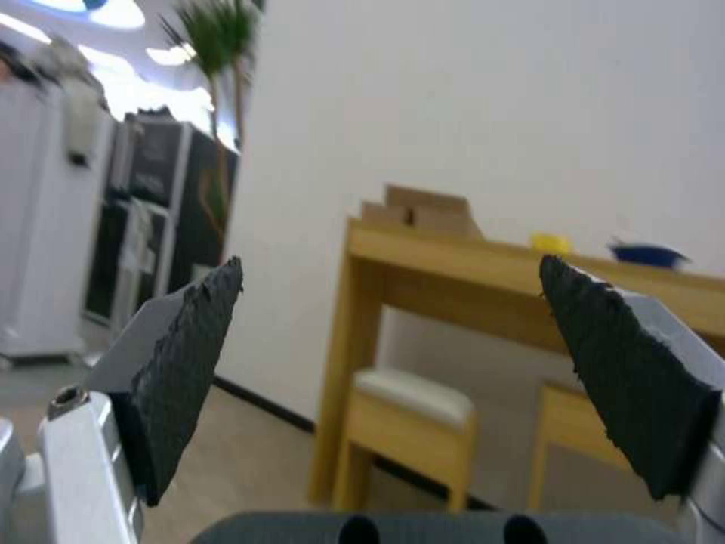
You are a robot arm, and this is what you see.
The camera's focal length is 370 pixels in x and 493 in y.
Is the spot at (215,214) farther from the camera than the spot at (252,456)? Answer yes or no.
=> yes
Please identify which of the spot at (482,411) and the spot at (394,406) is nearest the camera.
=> The spot at (394,406) is the nearer one.
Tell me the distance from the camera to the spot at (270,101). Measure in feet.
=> I'd estimate 7.1 feet.
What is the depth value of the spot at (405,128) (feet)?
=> Roughly 5.9 feet from the viewpoint.
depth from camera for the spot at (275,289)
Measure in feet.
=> 6.7 feet or so.
